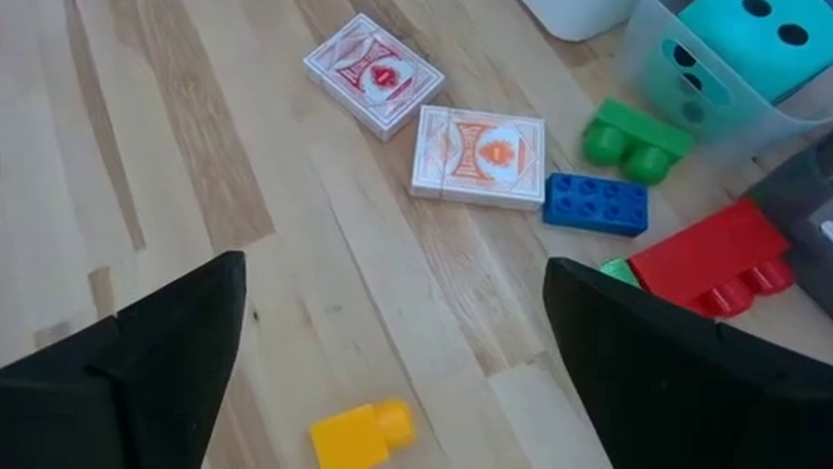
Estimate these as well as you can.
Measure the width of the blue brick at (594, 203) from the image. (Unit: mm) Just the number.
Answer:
36
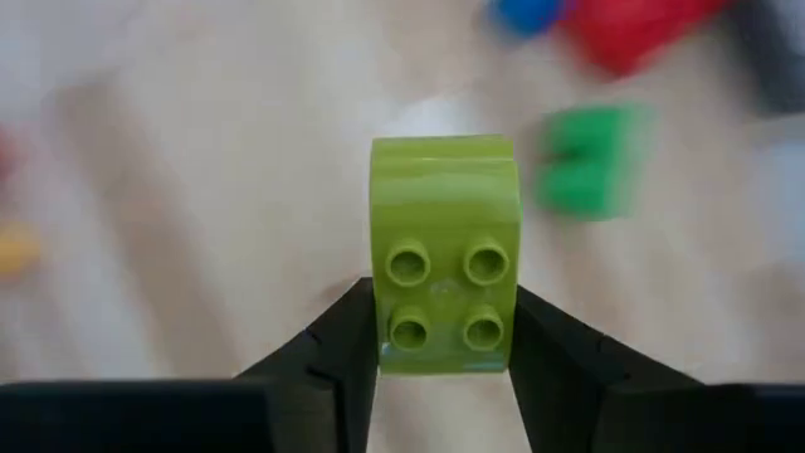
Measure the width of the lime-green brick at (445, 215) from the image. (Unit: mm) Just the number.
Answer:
29
